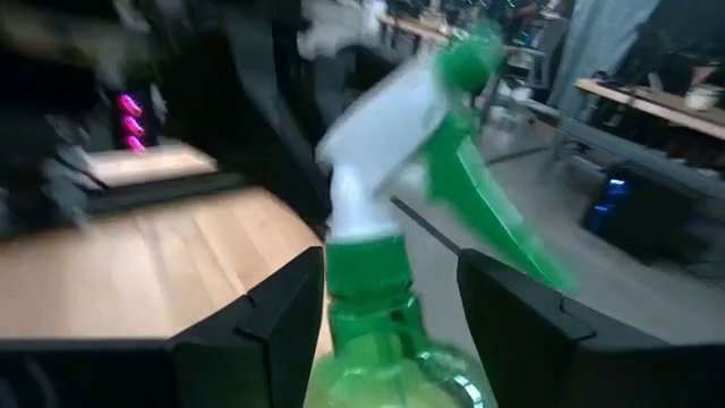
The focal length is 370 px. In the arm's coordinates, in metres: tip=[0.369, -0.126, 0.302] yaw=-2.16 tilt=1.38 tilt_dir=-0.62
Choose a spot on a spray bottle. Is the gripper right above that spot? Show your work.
Spray bottle: at (390, 329)
Spot straight below the gripper: (383, 310)
Gap right in the image ≈ 0.003 m
Gap up in the image ≈ -0.003 m
Image right, in the arm's axes = (cos(yaw), sin(yaw)) = (cos(-2.16), sin(-2.16)) = (-0.556, -0.831)
Image up, in the arm's axes = (-sin(yaw), cos(yaw)) = (0.831, -0.556)
Move = gap right × image right + gap up × image up = 0.003 × (-0.556, -0.831) + (-0.003) × (0.831, -0.556) = (-0.004, -0.001) m
New position = tip + move = (0.369, -0.126) + (-0.004, -0.001) = (0.365, -0.127) m
Distance to move = √((-0.004)² + (-0.001)²) = 0.004 m
Lined up (within 0.02 m)? 0.004 < 0.02, so yes
